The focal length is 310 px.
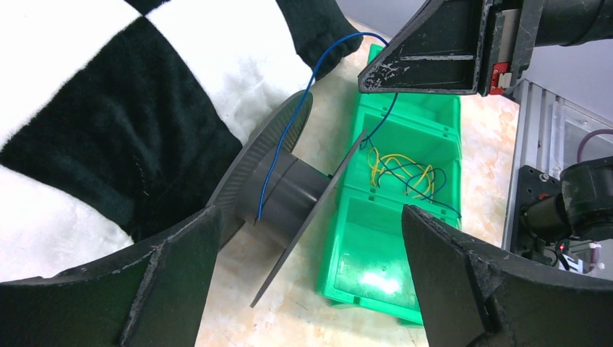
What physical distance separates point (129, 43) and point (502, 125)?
23.06 inches

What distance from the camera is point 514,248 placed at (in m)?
0.448

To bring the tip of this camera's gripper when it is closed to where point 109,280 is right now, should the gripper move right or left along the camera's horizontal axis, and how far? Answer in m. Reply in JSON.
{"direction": "left", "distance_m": 0.044}

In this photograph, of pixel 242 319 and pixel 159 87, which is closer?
pixel 159 87

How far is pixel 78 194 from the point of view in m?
0.222

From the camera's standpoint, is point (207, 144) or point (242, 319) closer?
point (207, 144)

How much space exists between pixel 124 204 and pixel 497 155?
21.55 inches

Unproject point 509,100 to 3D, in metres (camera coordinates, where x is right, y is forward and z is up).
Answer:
(0.382, 0.596, 0.140)

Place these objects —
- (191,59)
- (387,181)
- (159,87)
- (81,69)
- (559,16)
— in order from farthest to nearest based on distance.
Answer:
(387,181)
(191,59)
(159,87)
(81,69)
(559,16)

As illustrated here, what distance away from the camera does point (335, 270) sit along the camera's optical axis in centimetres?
31.5

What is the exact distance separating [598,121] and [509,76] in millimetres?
635

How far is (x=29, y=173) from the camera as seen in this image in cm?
20.2

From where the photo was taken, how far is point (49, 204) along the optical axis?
0.208m

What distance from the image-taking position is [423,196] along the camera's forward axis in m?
0.452

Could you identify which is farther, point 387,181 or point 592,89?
point 592,89

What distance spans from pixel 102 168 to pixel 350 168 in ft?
0.799

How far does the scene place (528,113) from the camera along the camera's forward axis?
1.934 ft

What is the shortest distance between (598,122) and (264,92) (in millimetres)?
684

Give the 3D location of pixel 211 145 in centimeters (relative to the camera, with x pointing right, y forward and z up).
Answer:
(-9.5, 29.7, 2.6)

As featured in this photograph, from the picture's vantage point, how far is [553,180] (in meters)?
0.517

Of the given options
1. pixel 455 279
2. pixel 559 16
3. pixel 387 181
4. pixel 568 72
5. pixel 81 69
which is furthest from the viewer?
pixel 568 72

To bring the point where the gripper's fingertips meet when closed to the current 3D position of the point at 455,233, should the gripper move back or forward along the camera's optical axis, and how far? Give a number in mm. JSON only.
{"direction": "back", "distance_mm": 41}

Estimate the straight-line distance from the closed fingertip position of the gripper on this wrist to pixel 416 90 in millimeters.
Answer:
130

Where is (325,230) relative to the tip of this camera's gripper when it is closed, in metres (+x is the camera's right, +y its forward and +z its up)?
(0.018, 0.263, -0.056)

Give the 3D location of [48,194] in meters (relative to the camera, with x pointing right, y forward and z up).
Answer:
(-0.177, 0.208, -0.014)

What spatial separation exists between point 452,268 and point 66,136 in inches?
9.77

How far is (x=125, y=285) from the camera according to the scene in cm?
7.3
